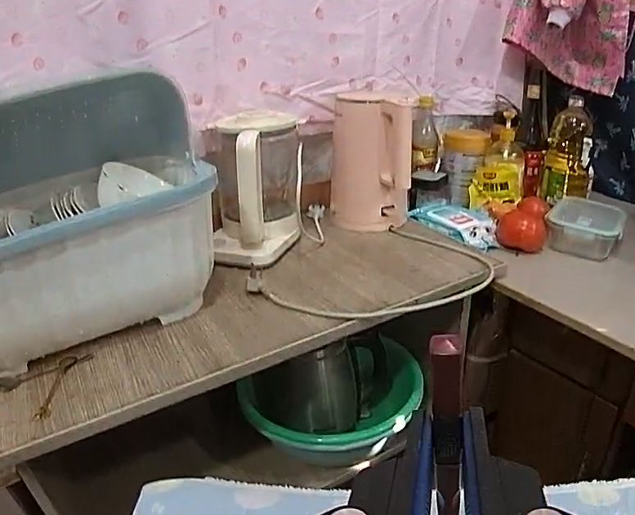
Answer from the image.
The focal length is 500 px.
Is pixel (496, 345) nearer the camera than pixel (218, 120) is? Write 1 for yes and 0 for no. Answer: 0
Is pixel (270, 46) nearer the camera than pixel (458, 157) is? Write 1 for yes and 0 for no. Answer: 1
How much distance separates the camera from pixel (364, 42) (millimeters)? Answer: 951 mm.
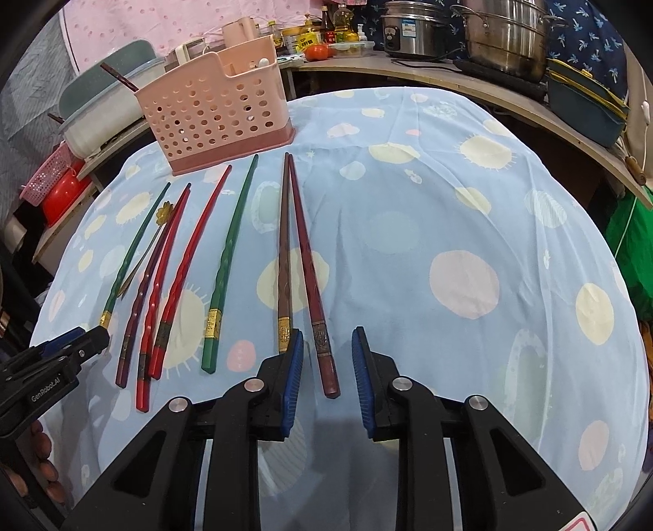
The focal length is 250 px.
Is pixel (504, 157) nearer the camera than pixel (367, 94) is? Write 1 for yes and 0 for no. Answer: 1
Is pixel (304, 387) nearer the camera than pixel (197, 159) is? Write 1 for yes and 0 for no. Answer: 1
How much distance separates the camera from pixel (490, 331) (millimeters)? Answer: 115 mm.
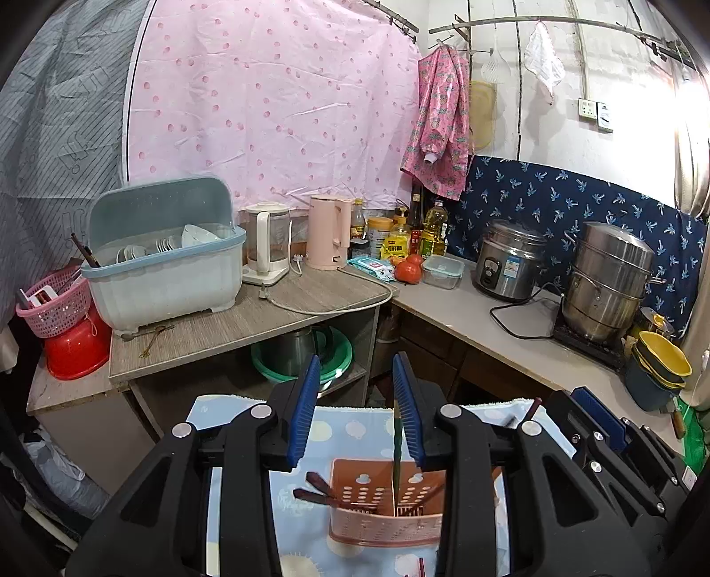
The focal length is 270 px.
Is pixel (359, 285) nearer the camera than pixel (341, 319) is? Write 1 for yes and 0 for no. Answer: 1
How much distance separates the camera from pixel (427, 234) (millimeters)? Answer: 1112 mm.
